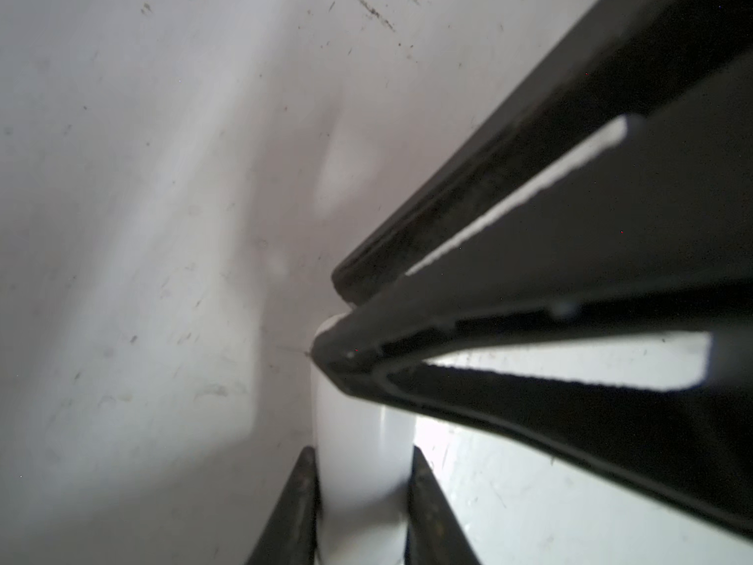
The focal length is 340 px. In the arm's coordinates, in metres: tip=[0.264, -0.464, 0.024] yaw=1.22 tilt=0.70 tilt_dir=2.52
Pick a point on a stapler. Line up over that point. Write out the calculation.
Stapler: pixel (359, 511)
Going straight down, the gripper lands at: (356, 464)
Error right in the picture ≈ -0.003 m
Error up in the picture ≈ -0.005 m
Picture right, in the arm's axes = (cos(yaw), sin(yaw)) = (cos(1.22), sin(1.22)) = (0.344, 0.939)
Picture up, in the arm's axes = (-sin(yaw), cos(yaw)) = (-0.939, 0.344)
Move = error right × picture right + error up × picture up = -0.003 × (0.344, 0.939) + (-0.005) × (-0.939, 0.344) = (0.004, -0.005) m
New position = tip + move = (0.264, -0.464) + (0.004, -0.005) = (0.268, -0.469) m
Distance to move = √(0.004² + (-0.005)²) = 0.006 m
Lined up to begin with (within 0.02 m)? 0.006 < 0.02, so yes
